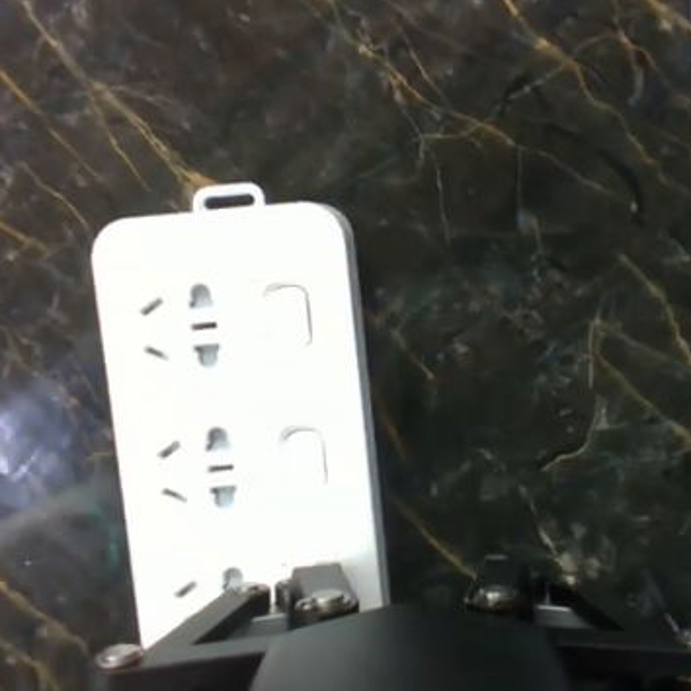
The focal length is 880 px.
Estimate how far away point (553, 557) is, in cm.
28.0
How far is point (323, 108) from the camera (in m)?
0.27
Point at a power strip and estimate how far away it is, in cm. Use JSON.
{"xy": [229, 297], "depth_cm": 24.8}
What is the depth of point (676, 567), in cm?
27.9
